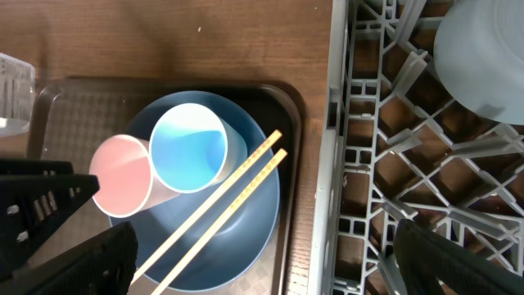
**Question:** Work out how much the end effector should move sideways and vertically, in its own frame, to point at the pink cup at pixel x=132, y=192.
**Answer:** left by 11.7 cm; down by 6.7 cm

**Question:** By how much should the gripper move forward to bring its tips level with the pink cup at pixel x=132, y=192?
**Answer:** roughly 12.9 cm

